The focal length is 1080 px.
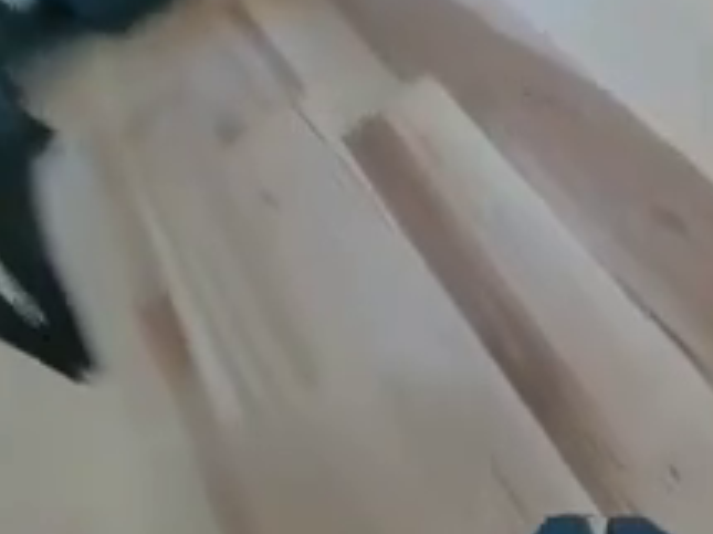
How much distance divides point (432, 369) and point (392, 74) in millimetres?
163

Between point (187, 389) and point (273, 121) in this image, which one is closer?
point (187, 389)

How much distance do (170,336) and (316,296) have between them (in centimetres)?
6.0

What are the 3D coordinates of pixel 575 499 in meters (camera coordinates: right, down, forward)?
(0.058, 0.061, 0.275)

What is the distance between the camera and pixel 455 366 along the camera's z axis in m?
0.33

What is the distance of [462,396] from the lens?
319 millimetres

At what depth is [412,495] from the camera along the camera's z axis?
30.3 centimetres

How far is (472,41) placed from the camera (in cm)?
44.1

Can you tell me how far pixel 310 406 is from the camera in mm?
347

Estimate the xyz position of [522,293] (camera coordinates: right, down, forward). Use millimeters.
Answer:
(53, 9, 334)

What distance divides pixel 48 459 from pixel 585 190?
210 millimetres

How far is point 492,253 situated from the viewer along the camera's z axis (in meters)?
0.35

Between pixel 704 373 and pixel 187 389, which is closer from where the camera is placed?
pixel 704 373

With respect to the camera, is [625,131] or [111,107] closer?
[625,131]

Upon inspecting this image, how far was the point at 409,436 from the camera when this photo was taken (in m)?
0.32

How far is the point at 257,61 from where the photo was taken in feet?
1.67

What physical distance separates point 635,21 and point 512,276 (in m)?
0.12

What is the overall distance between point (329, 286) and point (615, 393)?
4.83 inches

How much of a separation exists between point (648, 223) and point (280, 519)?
0.14 metres

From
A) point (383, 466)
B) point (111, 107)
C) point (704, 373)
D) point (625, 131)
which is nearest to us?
point (704, 373)

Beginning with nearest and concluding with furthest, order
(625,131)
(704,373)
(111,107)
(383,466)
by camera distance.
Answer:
(704,373) → (383,466) → (625,131) → (111,107)

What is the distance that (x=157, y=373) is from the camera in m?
0.40

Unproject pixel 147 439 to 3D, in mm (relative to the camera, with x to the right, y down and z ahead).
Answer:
(-69, 59, 373)
